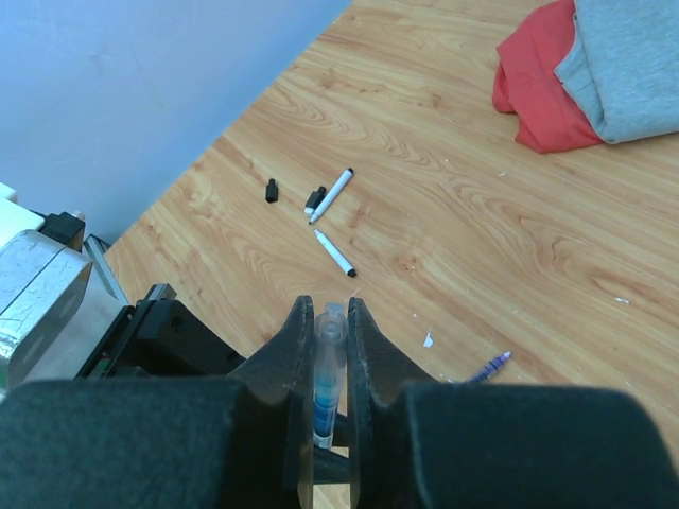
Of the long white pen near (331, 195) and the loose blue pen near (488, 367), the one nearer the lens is the loose blue pen.
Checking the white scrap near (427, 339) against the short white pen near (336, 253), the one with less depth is the white scrap.
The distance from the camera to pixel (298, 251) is 49 cm.
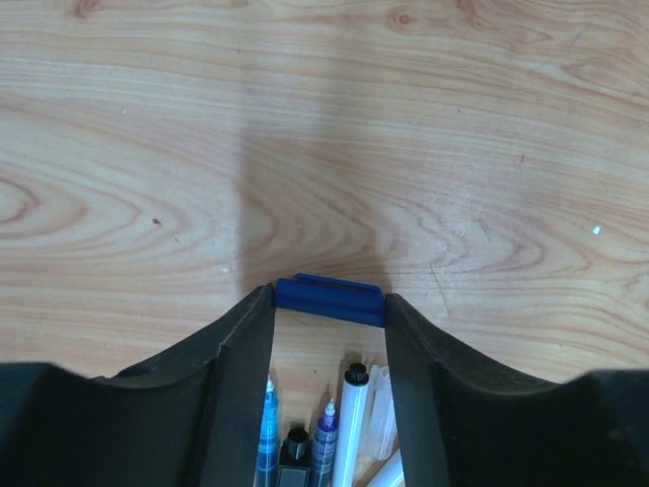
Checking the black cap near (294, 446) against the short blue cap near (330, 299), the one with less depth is the short blue cap.
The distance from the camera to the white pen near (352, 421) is 16 cm.
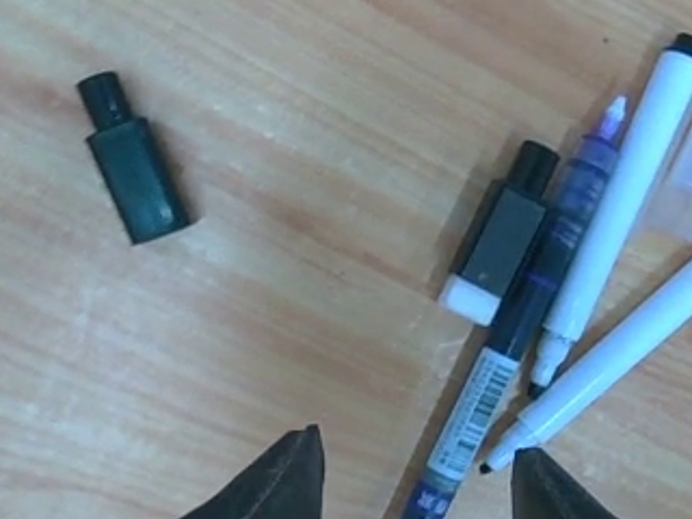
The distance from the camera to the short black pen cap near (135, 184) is 17 cm.
